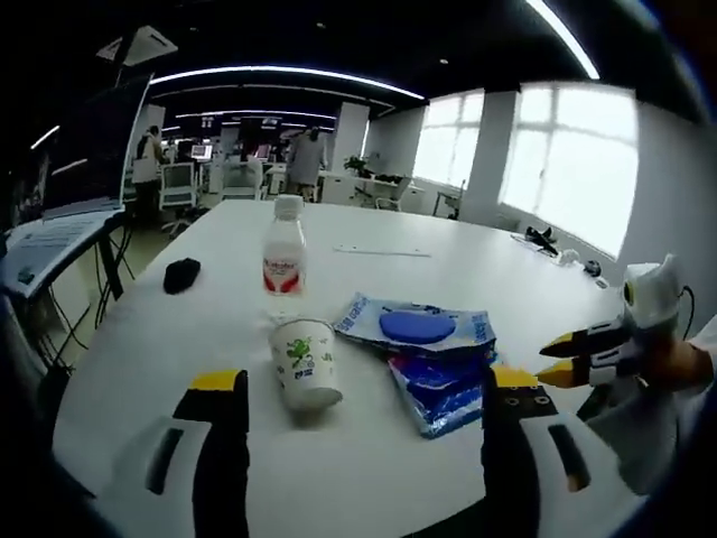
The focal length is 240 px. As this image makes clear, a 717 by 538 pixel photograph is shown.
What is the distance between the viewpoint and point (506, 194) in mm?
2544

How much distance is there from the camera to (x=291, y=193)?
2824mm

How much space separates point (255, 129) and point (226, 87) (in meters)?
2.996

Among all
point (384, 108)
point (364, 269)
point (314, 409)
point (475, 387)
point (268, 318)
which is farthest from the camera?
point (384, 108)

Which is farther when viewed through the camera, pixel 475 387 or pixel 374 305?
pixel 374 305

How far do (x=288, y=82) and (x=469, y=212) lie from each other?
4945 mm

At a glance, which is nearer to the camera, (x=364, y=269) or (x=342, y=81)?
(x=364, y=269)

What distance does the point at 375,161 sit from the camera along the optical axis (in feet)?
20.197

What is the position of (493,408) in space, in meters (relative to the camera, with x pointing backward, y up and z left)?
(-0.063, -0.050, -0.045)

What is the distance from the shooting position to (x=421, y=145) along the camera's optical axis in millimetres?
4380

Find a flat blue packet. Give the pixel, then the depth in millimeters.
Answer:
[443,387], 217 millimeters

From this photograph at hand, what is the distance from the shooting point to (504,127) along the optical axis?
2323 mm

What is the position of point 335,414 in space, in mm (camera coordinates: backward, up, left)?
(-201, -146, 30)

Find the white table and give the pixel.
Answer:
[370,482]

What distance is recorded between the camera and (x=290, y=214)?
24.6 cm

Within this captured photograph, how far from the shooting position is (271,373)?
23.0 cm

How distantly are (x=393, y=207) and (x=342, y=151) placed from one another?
3.351m

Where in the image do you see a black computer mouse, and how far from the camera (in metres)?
(182, 274), 0.320 metres

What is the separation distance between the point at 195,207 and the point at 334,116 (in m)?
4.628

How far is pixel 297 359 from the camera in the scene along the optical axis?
0.639 ft
